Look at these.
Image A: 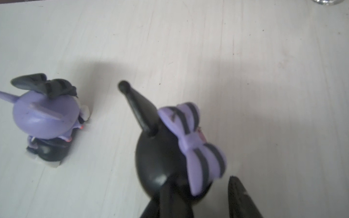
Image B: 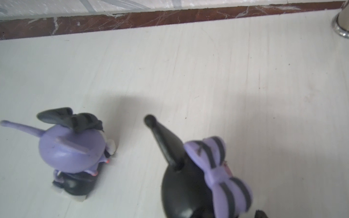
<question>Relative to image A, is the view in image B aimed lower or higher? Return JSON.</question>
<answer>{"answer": "higher"}</answer>
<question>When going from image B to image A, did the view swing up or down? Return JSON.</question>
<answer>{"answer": "down"}</answer>
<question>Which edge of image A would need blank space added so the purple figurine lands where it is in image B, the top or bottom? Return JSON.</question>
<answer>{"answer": "top"}</answer>
